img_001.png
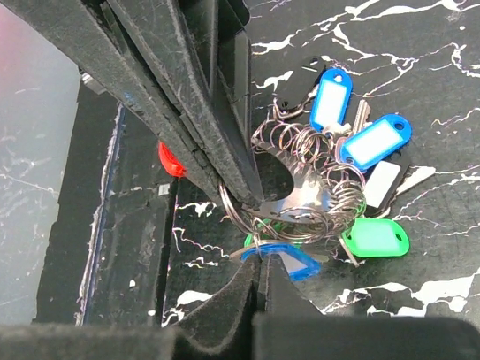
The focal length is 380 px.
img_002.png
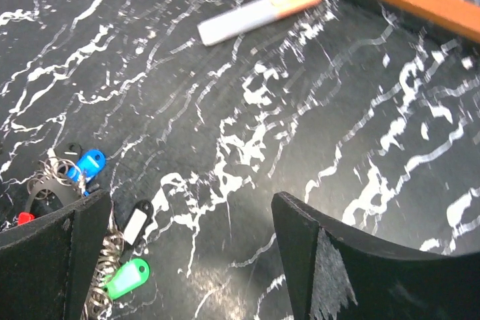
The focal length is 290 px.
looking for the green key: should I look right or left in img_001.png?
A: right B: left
A
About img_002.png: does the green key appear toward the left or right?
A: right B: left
B
